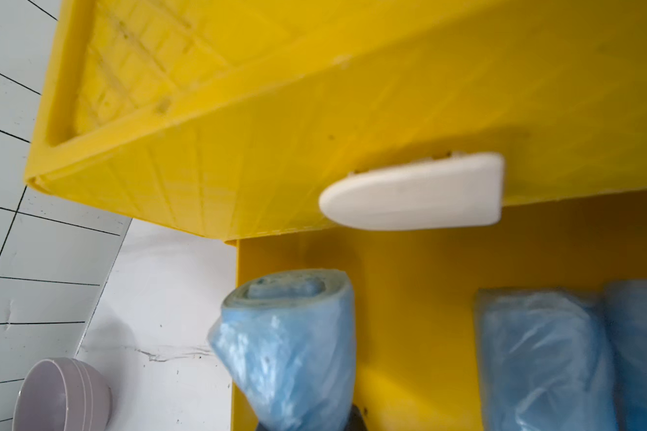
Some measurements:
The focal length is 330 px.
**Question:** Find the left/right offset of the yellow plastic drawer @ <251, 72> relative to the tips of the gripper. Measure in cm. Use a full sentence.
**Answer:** Taken left-right from the claw, the yellow plastic drawer @ <251, 72> is located 1.1 cm to the left.

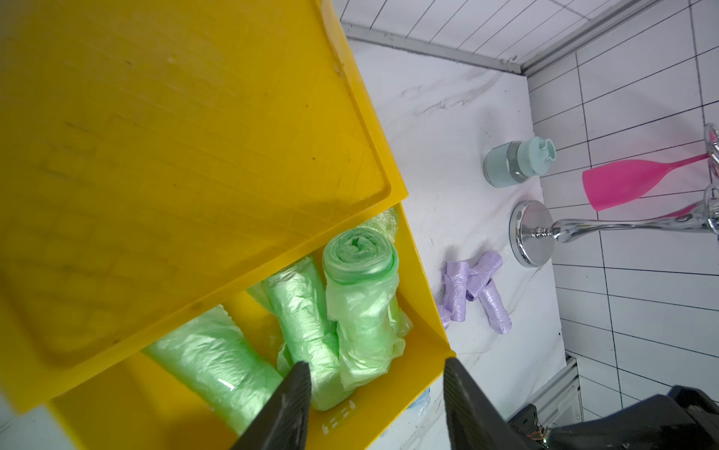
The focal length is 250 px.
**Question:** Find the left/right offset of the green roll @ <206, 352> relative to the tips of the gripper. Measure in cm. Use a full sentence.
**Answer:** Taken left-right from the claw, the green roll @ <206, 352> is located 9.0 cm to the left.

